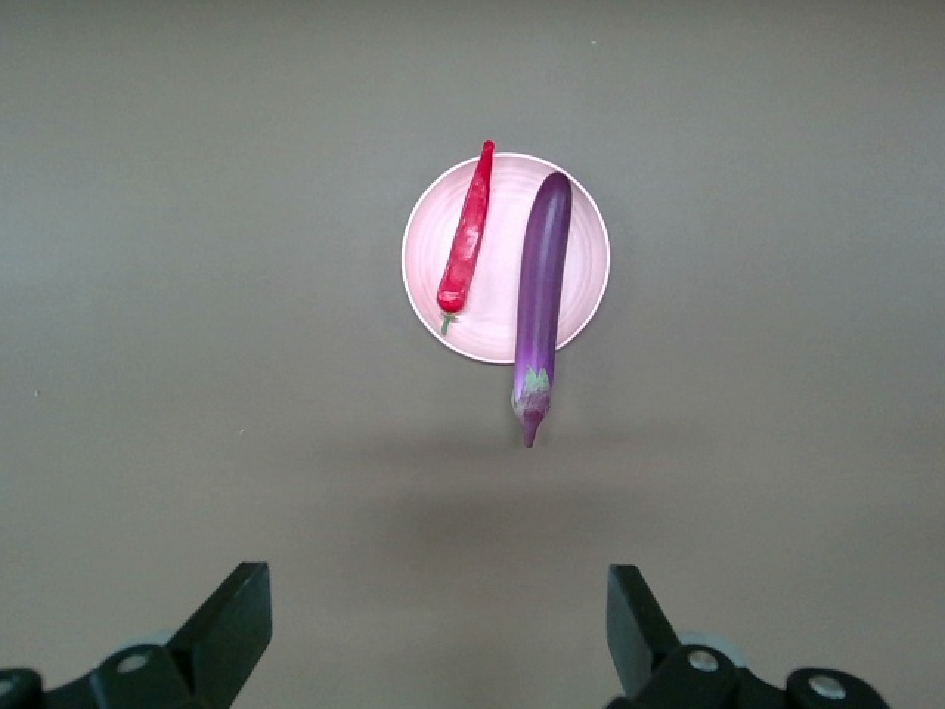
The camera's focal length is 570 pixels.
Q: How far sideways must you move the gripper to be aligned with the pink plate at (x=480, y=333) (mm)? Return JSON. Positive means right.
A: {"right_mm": 13}
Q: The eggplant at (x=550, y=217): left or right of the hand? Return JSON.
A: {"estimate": "right"}
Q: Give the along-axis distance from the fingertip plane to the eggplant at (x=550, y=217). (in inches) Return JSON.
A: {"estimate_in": 14.1}
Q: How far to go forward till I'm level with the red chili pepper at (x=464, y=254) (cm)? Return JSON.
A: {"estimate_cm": 39.1}
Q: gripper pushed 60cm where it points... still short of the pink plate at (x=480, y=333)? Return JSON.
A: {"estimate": false}
